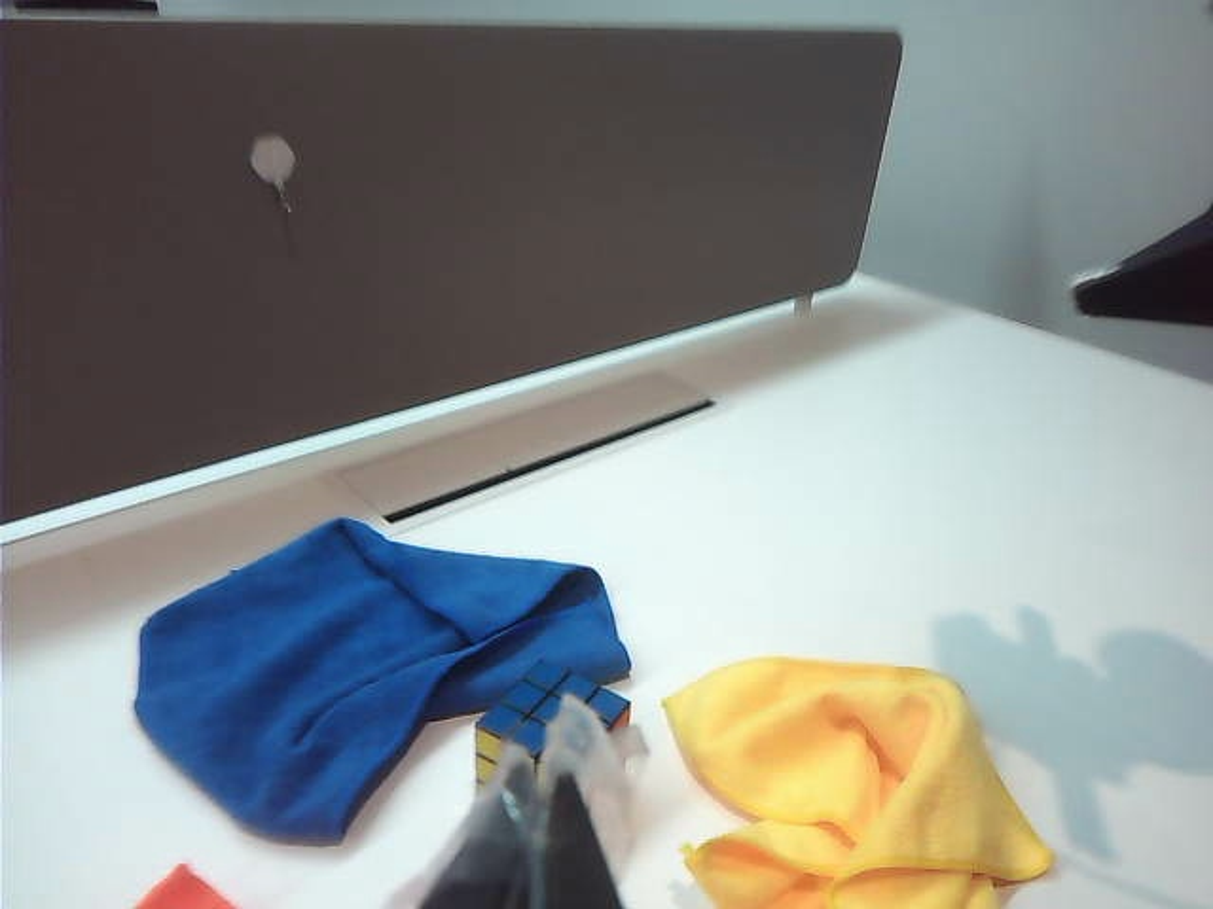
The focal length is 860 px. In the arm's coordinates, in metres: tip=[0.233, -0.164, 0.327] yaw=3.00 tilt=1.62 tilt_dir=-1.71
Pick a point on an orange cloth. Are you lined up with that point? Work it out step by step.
Orange cloth: pixel (861, 771)
Spot straight below the gripper: below the image
Offset right in the image ≈ 0.131 m
Offset up in the image ≈ 0.265 m
Image right, in the arm's axes = (cos(yaw), sin(yaw)) = (cos(3.00), sin(3.00)) = (-0.990, 0.141)
Image up, in the arm's axes = (-sin(yaw), cos(yaw)) = (-0.141, -0.990)
Move = offset right × image right + offset up × image up = 0.131 × (-0.990, 0.141) + 0.265 × (-0.141, -0.990) = (-0.167, -0.244) m
New position = tip + move = (0.233, -0.164) + (-0.167, -0.244) = (0.066, -0.408) m
Distance to move = √((-0.167)² + (-0.244)²) = 0.296 m
Lined up (within 0.02 m)? 0.296 ≥ 0.02, so no
